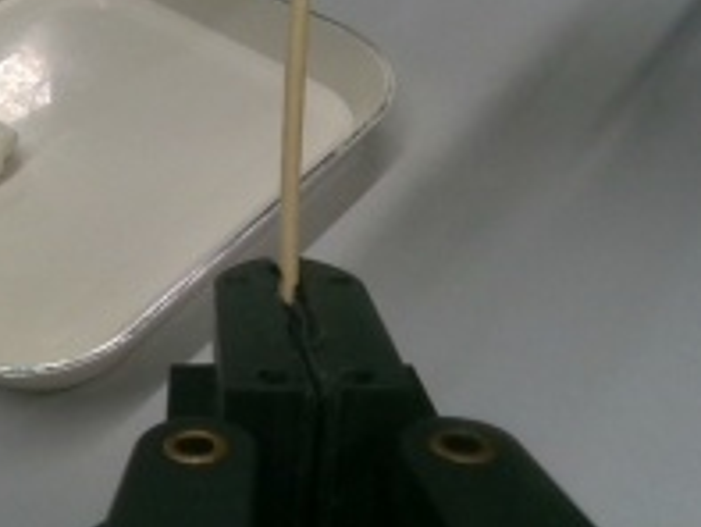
Say which is nearer to the lens: the spot at (215,389) or the spot at (418,144). Tell me briefly.
The spot at (215,389) is nearer.

Estimate how far from the lens the spot at (147,461) is. Roughly is fine. Tell me briefly.
It's roughly 7 centimeters from the lens.

What's the distance between the spot at (635,258) and the spot at (147,461)? Roughly is fine. Tell me briefly.
Around 17 centimeters, point to point.

